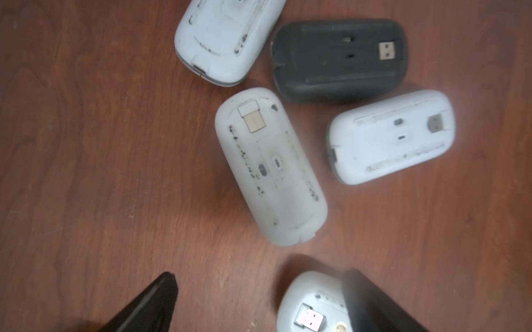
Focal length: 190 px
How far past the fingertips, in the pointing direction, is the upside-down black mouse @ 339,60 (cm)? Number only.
9.1
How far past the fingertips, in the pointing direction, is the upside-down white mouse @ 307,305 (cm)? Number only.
1.8
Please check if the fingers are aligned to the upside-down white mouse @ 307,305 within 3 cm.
No
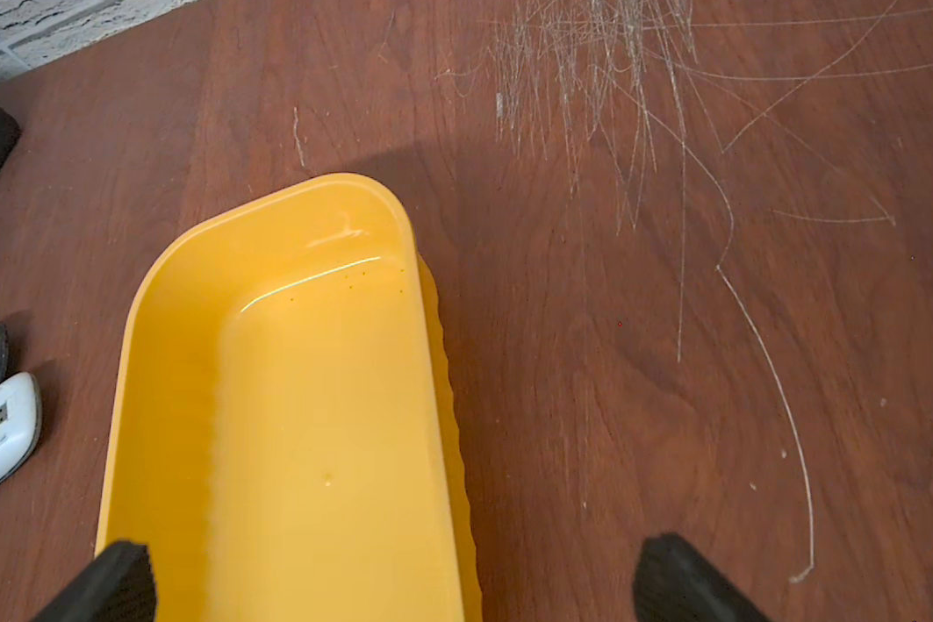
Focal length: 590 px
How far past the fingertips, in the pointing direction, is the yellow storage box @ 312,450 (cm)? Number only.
16.5
